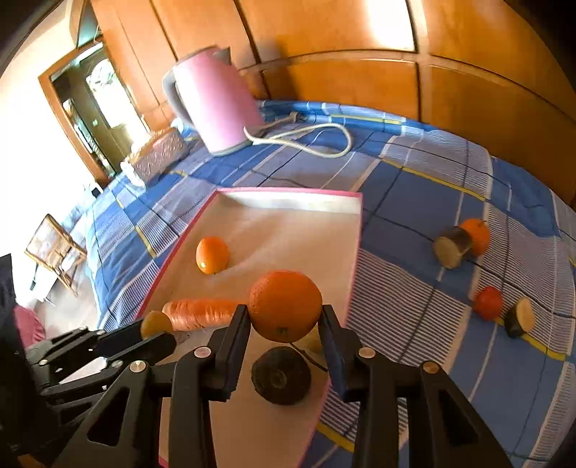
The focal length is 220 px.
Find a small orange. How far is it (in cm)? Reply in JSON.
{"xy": [212, 254], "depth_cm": 21.2}
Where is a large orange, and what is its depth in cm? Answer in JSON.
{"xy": [284, 301], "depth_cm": 10.6}
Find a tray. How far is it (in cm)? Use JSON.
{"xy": [301, 229], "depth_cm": 24.0}
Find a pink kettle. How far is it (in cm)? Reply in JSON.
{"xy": [207, 91], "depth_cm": 32.8}
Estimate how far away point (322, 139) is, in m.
0.360
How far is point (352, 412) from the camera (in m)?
0.124
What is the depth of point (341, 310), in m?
0.175
